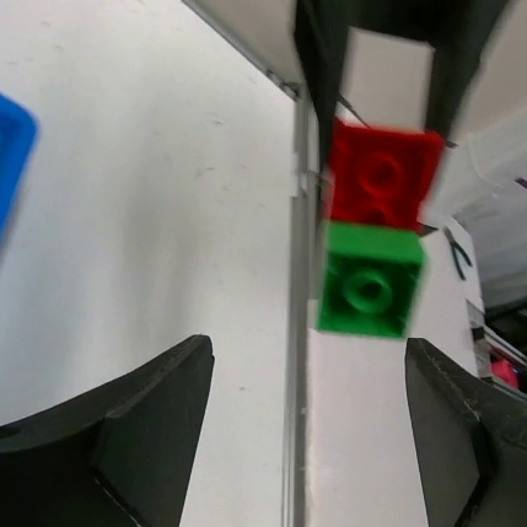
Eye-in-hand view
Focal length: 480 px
Query: Relative to the green lego seen at (375,263), is the camera's pointing error a leftward one?
[A] no
[B] yes
Result: [B]
Query: Would the test x > width / 2 evaluate to true for the green lego seen at (375,263)?
[A] yes
[B] no
Result: [A]
